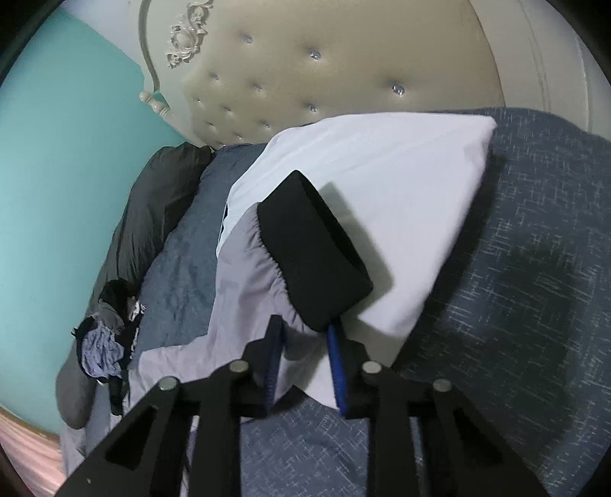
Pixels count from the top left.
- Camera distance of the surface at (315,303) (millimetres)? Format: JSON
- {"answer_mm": 119}
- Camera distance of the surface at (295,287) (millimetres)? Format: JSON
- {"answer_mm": 127}
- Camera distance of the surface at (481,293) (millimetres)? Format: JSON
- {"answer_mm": 121}
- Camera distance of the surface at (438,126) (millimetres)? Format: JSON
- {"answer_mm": 121}
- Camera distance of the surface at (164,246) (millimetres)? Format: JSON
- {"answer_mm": 776}
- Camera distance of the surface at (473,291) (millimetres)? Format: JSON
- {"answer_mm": 125}
